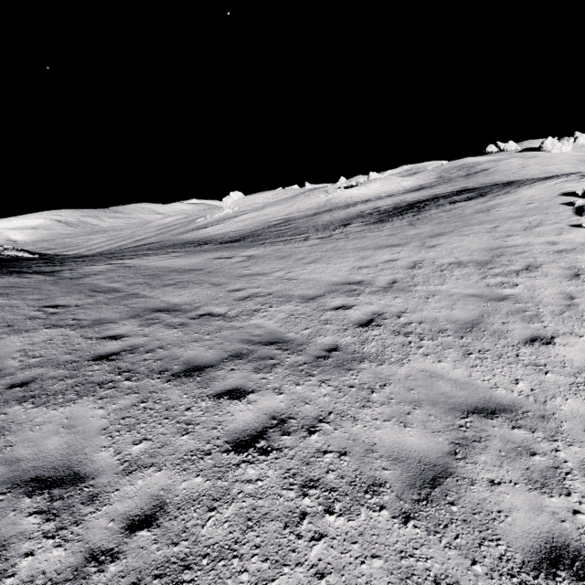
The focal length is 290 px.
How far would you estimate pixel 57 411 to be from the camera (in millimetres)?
4535

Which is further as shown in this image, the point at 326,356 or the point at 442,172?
the point at 442,172

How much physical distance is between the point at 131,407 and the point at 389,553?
3967 mm

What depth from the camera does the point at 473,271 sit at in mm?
8977

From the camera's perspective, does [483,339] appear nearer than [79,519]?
No

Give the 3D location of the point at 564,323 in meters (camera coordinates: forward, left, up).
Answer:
(6.03, -5.60, -0.63)

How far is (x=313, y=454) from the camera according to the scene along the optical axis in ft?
12.2

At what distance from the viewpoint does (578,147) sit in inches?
2677

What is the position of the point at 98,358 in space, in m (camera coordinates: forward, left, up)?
(6.14, 4.08, -1.39)

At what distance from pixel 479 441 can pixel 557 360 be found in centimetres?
267

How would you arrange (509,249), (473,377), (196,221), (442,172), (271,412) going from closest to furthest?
(271,412), (473,377), (509,249), (442,172), (196,221)

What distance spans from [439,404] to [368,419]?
117 cm

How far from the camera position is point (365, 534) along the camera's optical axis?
2.85 meters

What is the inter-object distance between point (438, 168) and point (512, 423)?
6697 centimetres

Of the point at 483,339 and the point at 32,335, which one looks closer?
the point at 483,339

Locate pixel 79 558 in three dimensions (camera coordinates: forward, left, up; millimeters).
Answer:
(2723, 1987, -2472)

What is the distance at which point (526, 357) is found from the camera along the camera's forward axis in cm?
528

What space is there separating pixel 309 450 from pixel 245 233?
93.2ft

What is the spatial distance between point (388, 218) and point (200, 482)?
19053mm

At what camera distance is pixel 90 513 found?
10.2 ft

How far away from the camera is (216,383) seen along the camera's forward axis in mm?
5133

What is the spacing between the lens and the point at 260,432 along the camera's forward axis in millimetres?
4062

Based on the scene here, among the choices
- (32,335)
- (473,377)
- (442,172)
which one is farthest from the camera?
(442,172)
